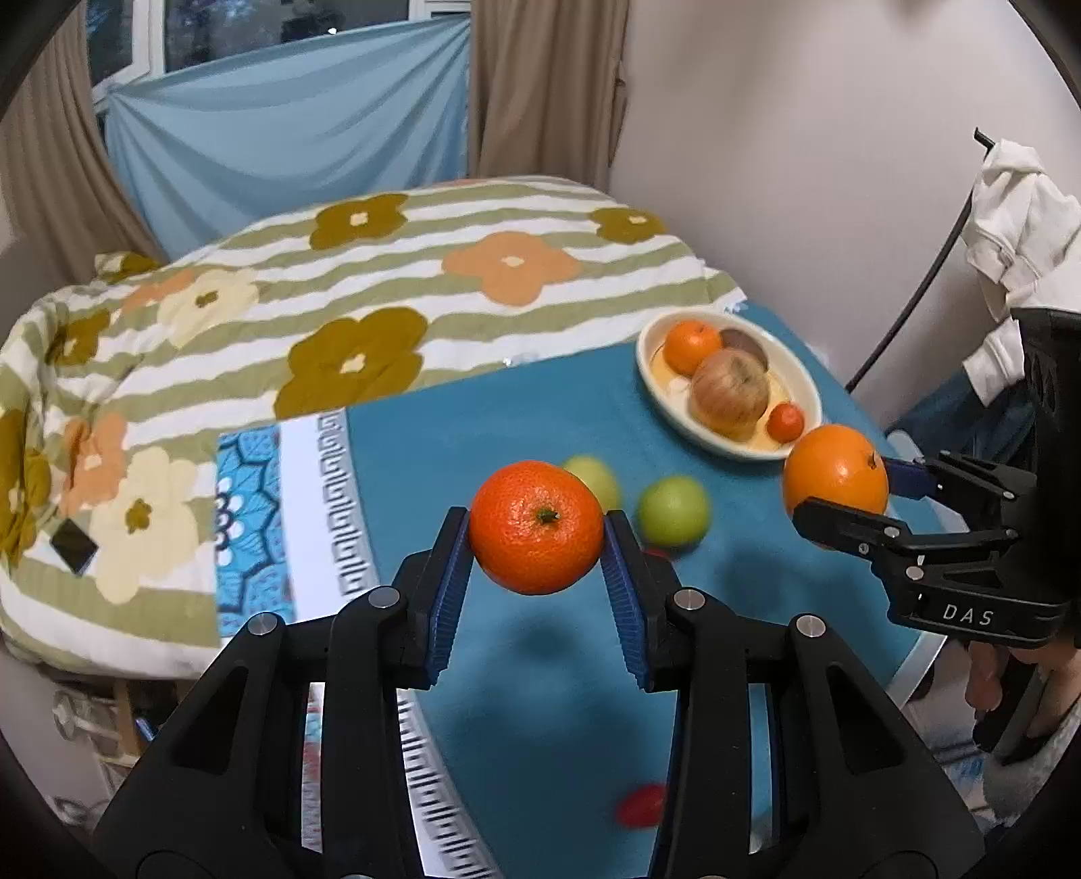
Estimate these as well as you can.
Between the small deep-orange mandarin at pixel 536,528 and the loose green apples at pixel 673,510, which is at greater depth?

loose green apples

Do you know how wide the small deep-orange mandarin at pixel 536,528 is (centimeters)?

3.6

